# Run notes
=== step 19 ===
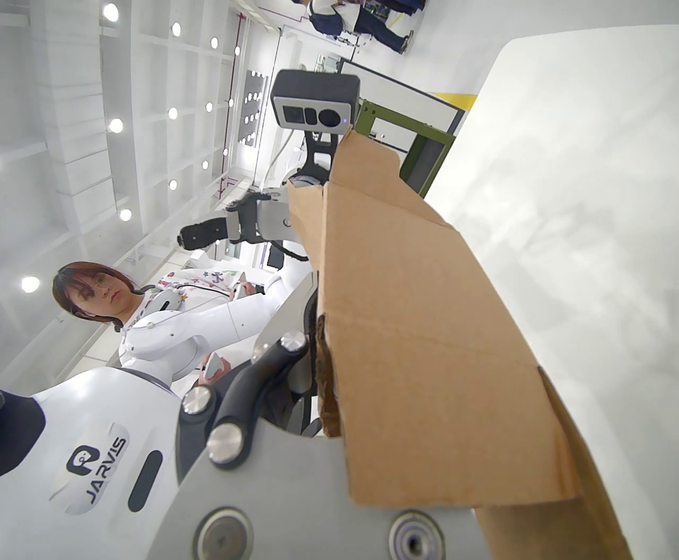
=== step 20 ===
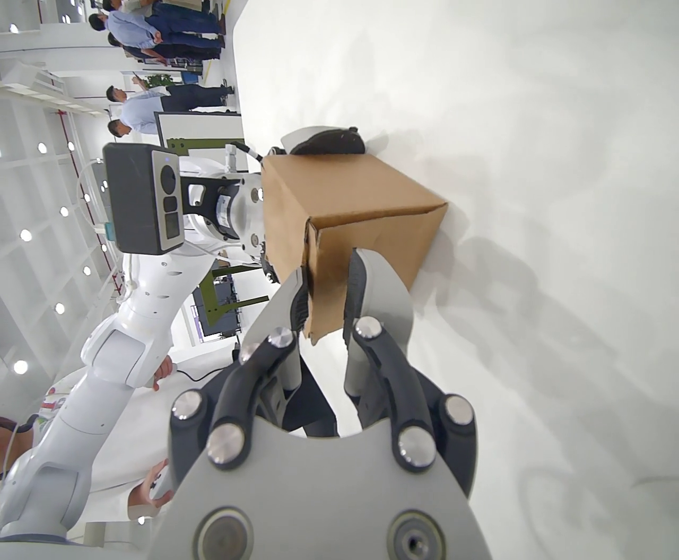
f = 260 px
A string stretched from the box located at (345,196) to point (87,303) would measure 7.3 metres.
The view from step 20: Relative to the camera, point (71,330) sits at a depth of 4.6 metres.
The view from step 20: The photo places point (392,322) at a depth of 0.1 metres.
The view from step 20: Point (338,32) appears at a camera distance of 0.2 metres.
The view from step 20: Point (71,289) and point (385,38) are 7.1 metres apart.
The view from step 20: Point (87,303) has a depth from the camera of 5.1 metres.
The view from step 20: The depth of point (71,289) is 4.8 metres.
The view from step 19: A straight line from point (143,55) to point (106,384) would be 5.8 metres long.
